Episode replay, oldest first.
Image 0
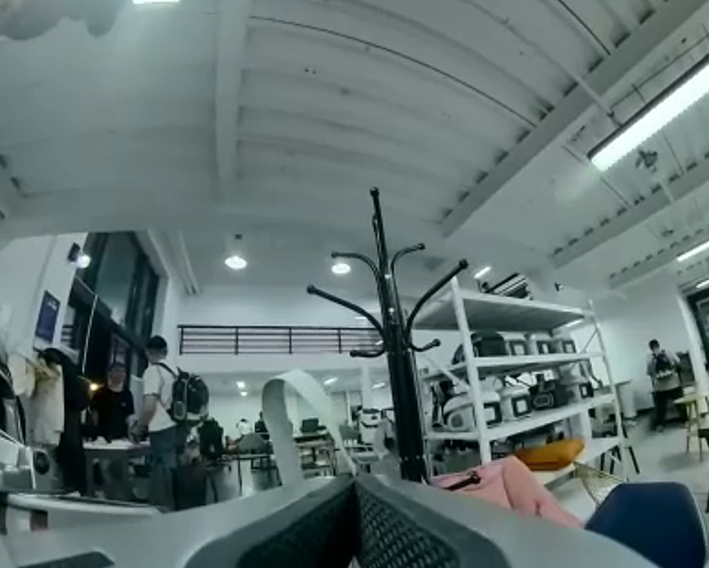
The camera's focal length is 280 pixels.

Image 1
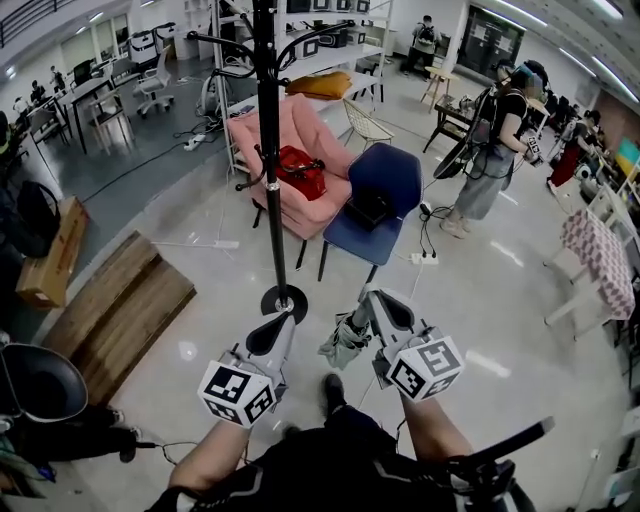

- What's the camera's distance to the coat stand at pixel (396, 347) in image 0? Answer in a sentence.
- Its depth is about 2.0 feet.
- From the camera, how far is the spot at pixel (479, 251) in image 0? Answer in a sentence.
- Its depth is about 10.0 feet.
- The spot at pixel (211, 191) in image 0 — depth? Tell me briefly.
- Close to 6.7 feet.
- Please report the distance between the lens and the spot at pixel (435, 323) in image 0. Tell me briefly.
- Somewhere near 7.0 feet.
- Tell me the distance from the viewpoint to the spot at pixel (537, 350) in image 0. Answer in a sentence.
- The camera is 6.5 feet from the spot at pixel (537, 350) in image 0.
